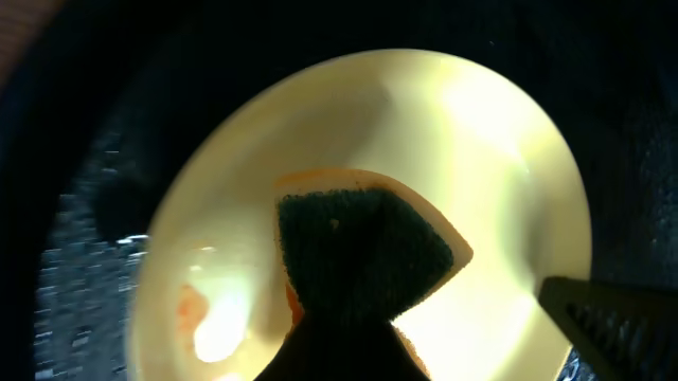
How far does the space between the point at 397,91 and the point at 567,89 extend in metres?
0.096

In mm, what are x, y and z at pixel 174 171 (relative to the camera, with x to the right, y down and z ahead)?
(-56, -6, 114)

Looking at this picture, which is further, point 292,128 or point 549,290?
point 549,290

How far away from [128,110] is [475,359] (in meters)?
0.184

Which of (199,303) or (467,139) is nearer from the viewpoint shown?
(199,303)

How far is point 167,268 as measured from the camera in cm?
11.4

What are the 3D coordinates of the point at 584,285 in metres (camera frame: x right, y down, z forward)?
(0.108, 0.042, 0.152)

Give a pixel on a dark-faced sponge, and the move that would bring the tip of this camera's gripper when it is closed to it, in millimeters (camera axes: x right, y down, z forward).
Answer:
(364,254), offset (6, -19, -13)

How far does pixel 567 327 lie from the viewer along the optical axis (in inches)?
6.10

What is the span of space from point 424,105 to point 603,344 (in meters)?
0.124

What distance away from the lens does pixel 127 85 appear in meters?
0.106

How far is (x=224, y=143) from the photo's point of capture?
0.371 ft

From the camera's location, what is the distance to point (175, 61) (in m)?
0.109

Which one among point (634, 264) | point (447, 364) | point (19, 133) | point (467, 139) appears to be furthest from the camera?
point (634, 264)

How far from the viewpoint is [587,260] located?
17.1 centimetres

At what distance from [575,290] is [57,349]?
20.3cm

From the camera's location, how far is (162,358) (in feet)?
0.386

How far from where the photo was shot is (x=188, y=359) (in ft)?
0.390
